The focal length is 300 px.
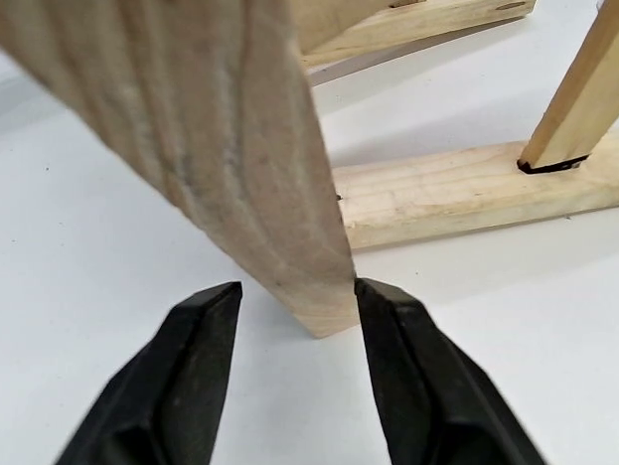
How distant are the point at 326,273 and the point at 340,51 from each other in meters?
0.202

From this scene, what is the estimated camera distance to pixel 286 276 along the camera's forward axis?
9.0 cm

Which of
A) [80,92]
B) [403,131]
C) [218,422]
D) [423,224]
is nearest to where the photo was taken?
[80,92]

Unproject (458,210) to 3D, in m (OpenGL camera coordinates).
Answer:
(0.067, 0.010, -0.138)

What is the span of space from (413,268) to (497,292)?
0.037 meters

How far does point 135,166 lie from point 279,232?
0.034 meters

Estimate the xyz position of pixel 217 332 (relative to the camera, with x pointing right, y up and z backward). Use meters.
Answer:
(-0.024, -0.025, -0.075)

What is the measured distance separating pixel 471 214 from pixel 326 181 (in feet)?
0.322

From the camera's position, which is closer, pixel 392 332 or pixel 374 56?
pixel 392 332

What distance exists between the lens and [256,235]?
2.99 inches

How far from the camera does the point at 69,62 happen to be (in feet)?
0.160

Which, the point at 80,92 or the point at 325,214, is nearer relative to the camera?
the point at 80,92

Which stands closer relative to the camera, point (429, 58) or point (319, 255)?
point (319, 255)

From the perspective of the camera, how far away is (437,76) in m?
0.221

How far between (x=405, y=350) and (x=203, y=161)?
5.7 centimetres

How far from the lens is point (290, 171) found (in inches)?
2.63

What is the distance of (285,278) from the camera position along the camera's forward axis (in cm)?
9.1

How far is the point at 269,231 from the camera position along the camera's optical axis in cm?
7.5

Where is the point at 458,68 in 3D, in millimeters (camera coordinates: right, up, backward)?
(104, 114, -222)

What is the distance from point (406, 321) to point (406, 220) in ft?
0.261

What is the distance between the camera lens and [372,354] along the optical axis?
0.079 metres

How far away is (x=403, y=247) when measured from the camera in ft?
0.485

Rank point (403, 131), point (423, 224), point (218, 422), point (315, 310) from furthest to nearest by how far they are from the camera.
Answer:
point (403, 131) > point (423, 224) > point (315, 310) > point (218, 422)
